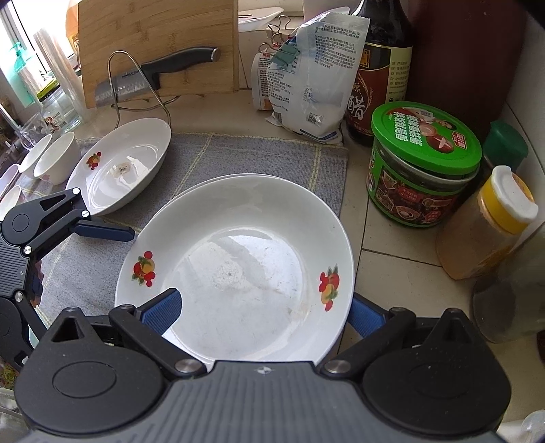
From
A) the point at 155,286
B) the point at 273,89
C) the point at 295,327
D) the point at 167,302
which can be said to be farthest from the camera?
the point at 273,89

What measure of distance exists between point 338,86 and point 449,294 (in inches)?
8.58

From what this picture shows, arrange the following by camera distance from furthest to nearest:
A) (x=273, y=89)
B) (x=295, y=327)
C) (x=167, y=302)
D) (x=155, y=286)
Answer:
(x=273, y=89)
(x=155, y=286)
(x=295, y=327)
(x=167, y=302)

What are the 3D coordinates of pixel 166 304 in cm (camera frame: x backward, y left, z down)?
(-11.4, 4.7, 3.5)

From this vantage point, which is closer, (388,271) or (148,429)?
(148,429)

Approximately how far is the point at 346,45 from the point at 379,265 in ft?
0.651

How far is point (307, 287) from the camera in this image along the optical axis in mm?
166

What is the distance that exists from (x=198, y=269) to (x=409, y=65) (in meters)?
0.272

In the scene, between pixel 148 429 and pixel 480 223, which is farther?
pixel 480 223

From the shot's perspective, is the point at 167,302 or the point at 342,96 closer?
the point at 167,302

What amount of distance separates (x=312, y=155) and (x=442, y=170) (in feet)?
0.505

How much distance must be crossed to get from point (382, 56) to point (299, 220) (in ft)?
0.559

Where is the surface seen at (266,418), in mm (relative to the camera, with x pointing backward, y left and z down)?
(-40, -1, 36)

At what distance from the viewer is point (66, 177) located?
0.342 meters

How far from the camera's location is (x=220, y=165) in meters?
0.288

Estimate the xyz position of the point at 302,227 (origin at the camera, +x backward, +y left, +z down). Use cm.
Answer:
(-17.8, -2.8, -0.4)

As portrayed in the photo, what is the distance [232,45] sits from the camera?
0.243 meters

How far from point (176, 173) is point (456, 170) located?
0.956 feet

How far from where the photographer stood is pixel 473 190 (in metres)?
0.155

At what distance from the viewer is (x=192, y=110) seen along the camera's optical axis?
37.2cm

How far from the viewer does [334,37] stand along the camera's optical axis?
0.176 metres

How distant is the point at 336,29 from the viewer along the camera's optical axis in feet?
0.545

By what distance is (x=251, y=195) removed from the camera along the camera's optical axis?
192mm
